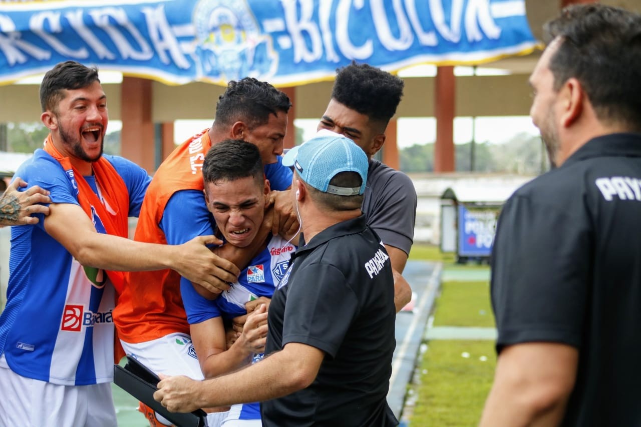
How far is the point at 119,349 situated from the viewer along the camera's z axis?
393 cm

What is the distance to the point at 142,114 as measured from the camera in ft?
87.5

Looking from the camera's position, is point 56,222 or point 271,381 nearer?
point 271,381

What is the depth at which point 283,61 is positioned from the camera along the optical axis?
1908cm

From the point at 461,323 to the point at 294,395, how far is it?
853 cm

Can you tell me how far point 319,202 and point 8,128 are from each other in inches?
2034

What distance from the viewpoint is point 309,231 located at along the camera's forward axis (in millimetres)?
2699

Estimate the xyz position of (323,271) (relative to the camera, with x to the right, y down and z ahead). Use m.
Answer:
(0.01, 0.19, 2.47)

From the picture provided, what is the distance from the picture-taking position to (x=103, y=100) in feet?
12.3

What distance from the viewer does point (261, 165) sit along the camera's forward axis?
10.6ft

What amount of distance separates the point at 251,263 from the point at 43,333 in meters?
1.19

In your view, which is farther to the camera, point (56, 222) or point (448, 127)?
point (448, 127)

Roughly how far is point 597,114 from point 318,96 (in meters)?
26.2

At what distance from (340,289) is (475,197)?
19817 mm

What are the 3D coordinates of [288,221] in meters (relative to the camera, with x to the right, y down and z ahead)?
(-0.14, 0.03, 3.22)

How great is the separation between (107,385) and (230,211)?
152cm

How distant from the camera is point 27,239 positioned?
3615 millimetres

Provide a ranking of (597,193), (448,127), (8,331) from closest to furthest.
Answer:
(597,193) → (8,331) → (448,127)

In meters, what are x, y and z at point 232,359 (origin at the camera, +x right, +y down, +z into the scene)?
(-0.35, 0.59, 2.98)

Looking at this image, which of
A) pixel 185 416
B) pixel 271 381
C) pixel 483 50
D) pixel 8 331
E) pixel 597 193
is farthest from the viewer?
pixel 483 50

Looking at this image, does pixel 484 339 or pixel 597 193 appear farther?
pixel 484 339

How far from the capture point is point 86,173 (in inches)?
149

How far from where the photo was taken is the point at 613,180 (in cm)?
171
